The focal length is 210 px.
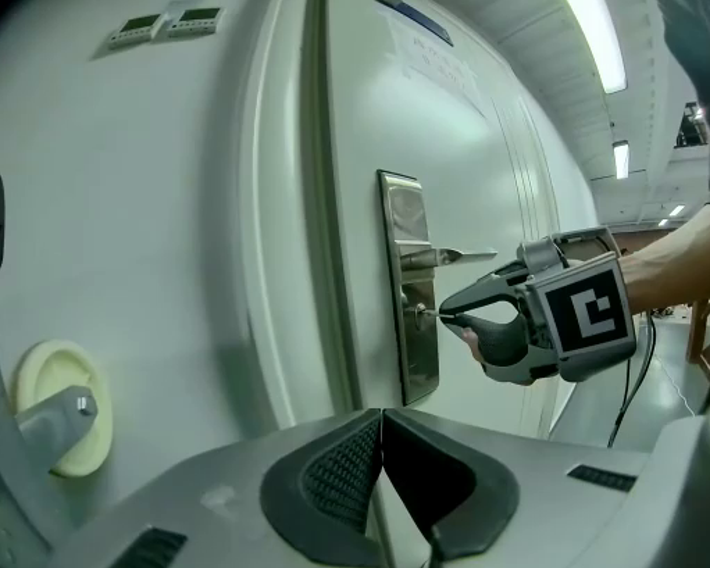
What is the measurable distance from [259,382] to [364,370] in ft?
0.399

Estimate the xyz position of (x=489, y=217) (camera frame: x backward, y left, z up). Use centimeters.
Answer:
(-39.0, -28.3, 15.0)

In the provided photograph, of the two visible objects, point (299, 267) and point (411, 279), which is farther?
point (411, 279)

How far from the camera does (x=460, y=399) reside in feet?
1.066

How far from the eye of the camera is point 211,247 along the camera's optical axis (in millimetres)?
200

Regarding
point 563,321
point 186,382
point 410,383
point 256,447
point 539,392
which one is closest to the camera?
point 256,447

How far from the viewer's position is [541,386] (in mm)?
574

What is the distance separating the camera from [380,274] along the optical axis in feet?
0.834

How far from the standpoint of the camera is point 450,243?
1.054 ft

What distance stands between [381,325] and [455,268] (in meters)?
0.168

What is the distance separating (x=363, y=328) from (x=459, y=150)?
0.392m

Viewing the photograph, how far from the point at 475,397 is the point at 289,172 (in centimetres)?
49.8

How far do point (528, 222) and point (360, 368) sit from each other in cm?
66.2

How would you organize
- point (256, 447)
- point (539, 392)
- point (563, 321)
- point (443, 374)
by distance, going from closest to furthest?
point (256, 447) < point (563, 321) < point (443, 374) < point (539, 392)

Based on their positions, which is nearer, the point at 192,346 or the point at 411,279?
the point at 192,346

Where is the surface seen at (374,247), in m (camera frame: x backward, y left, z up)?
(-0.253, -0.023, 0.044)

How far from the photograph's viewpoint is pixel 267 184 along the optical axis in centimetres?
21.5

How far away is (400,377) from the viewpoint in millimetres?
260

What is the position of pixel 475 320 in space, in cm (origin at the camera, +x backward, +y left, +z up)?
(-19.3, -12.5, -3.6)

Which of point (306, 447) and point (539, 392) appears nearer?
point (306, 447)

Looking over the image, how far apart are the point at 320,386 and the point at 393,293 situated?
0.472ft

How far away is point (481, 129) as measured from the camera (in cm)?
41.7

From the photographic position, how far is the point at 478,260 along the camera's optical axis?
25.7 centimetres
